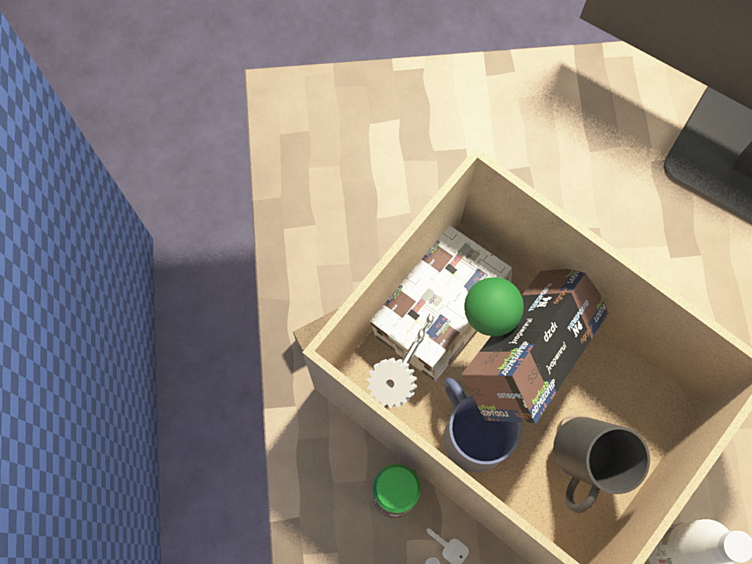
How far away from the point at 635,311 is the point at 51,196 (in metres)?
0.786

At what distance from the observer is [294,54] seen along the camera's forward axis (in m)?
2.154

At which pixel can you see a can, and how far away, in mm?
(396, 490), 1078 mm

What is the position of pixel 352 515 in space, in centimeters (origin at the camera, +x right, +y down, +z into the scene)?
(-2.8, 28.4, 120.1)

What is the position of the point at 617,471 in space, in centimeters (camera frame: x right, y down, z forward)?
(28.2, 22.2, 115.0)

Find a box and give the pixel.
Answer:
(537,347)

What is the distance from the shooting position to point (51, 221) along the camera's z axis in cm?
133.5

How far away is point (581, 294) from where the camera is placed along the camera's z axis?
114.4cm

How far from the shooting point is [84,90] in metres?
2.128

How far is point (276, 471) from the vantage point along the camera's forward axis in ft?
3.986

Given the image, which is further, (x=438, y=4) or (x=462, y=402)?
(x=438, y=4)

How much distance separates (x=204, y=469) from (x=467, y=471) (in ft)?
2.735

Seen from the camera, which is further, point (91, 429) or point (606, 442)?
point (91, 429)

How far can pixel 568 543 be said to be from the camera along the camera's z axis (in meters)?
1.190

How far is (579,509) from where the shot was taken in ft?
3.621

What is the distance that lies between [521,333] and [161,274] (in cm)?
109.6

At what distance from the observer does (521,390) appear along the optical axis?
1047 mm

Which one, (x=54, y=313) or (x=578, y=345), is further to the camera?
(x=54, y=313)

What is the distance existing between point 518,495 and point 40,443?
23.33 inches
